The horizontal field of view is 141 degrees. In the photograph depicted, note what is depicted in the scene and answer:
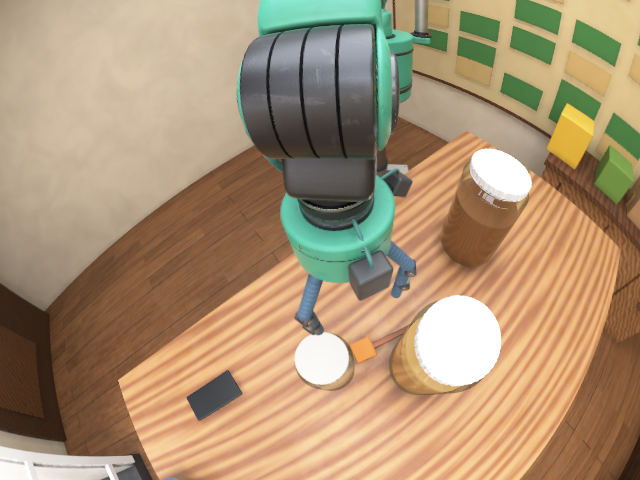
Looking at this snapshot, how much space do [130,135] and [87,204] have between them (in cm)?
76.4

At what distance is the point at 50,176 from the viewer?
49.99 inches

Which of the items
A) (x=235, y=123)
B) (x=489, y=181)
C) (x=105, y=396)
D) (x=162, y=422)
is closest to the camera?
(x=489, y=181)

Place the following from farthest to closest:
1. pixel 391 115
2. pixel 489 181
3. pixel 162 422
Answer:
pixel 162 422 > pixel 489 181 > pixel 391 115

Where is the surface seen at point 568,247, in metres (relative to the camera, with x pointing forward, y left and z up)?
(0.627, -0.894, -0.027)

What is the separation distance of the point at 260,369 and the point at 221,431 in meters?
0.21

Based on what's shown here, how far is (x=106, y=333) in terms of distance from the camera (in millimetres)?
1518

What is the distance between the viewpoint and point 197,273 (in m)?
1.73

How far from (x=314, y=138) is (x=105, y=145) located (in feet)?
7.80

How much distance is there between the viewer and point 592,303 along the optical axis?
0.50 meters

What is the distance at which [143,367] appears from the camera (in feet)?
2.01

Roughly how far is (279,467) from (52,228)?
8.817ft

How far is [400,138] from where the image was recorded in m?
2.30

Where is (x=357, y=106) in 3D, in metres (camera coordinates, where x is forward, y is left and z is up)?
(0.104, -0.017, 0.059)

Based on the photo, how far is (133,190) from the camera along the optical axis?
1951 mm

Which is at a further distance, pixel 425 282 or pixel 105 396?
pixel 105 396

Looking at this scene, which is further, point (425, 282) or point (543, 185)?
point (543, 185)

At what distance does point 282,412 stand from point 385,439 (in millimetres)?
253

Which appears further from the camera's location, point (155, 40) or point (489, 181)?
point (155, 40)

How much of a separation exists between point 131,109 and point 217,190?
1.09 m

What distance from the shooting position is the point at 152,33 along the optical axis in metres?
1.22

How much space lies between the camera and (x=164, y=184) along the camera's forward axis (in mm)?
2148

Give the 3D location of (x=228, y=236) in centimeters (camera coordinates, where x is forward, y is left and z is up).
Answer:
(188.7, 69.5, 2.7)
